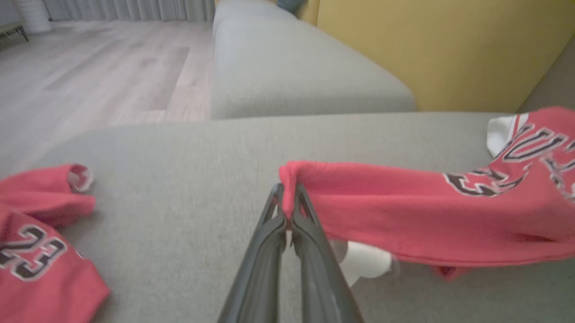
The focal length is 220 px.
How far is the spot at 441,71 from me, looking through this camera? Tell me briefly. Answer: In this image, the depth of the spot at 441,71 is roughly 581 millimetres.
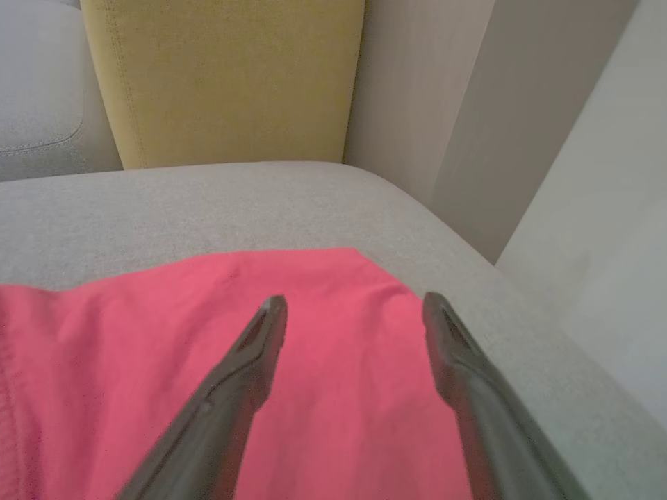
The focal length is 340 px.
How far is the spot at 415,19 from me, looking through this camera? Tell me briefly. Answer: In this image, the depth of the spot at 415,19 is roughly 403 millimetres.
